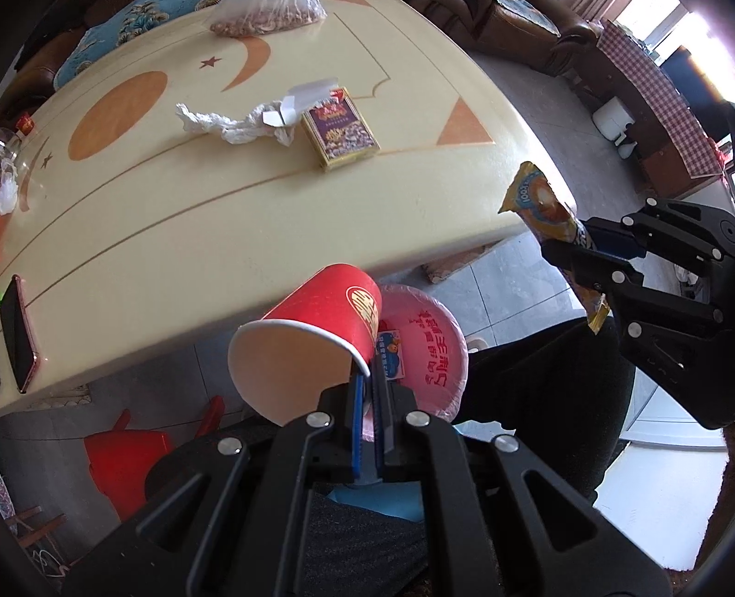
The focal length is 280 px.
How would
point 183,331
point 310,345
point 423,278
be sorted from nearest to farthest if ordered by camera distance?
point 310,345 < point 183,331 < point 423,278

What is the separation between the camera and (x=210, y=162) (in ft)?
0.806

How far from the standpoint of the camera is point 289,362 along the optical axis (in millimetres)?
146

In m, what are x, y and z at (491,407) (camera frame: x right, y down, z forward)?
(0.226, 0.200, 0.456)

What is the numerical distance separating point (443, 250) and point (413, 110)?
0.195m

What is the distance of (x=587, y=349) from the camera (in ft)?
0.998

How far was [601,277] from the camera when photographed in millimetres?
103

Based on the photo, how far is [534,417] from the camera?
0.348 meters

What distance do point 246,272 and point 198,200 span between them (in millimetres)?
98

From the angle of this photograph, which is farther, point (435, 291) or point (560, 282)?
point (560, 282)

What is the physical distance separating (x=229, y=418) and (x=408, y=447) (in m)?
0.693

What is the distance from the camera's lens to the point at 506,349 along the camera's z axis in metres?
0.477

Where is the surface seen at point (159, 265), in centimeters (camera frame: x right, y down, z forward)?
(-20.1, -3.1, 21.9)

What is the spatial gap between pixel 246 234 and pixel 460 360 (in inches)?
14.98

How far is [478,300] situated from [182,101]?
2.713 ft

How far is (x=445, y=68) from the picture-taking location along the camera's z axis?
1.123 ft

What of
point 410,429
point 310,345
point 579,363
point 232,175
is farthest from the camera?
point 579,363

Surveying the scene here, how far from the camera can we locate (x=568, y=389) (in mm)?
304

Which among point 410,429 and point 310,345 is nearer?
point 410,429

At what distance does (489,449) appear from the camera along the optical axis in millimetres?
65

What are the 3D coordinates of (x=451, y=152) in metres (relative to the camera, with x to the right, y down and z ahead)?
(0.102, -0.176, 0.299)

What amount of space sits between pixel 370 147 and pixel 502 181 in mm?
174

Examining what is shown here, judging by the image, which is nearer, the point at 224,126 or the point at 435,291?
the point at 224,126
